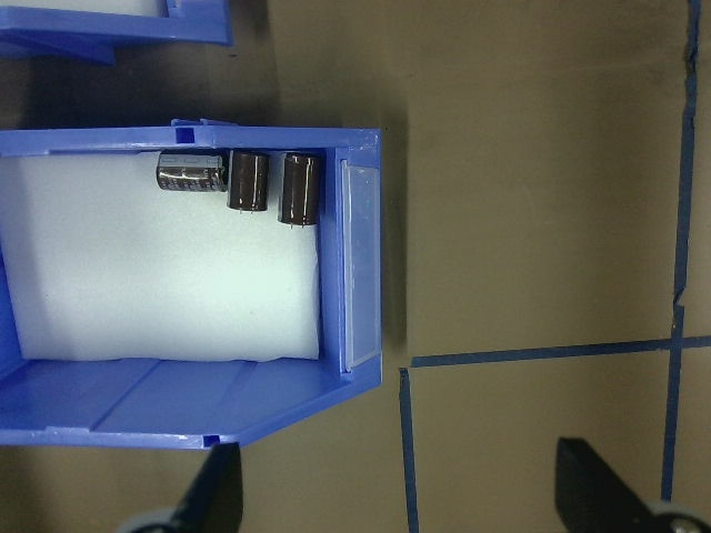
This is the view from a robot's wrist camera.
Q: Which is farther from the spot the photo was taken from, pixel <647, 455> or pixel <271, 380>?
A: pixel <647, 455>
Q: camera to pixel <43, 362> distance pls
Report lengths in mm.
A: around 432 millimeters
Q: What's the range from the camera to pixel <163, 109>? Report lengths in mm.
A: around 414 millimeters
